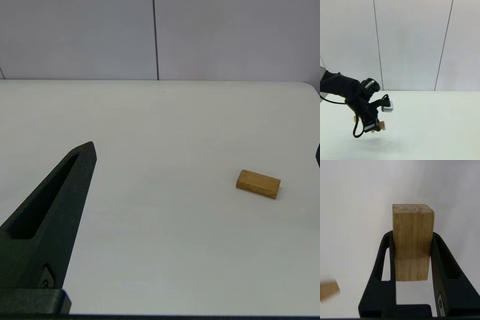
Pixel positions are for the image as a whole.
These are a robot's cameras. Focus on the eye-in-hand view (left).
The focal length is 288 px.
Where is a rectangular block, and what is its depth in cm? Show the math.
Position in the image: (258, 183)
Endpoints: (238, 177), (278, 190)
Span in the image = sqrt((278 - 238)^2 + (190 - 177)^2) = 42 px
Physical span ≈ 5.9 cm
Depth = focal length * physical span / span in the image = 288 * 5.9 / 42 = 40.5 cm
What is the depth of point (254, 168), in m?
0.460
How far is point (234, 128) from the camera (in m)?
0.553
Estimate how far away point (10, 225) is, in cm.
7.9
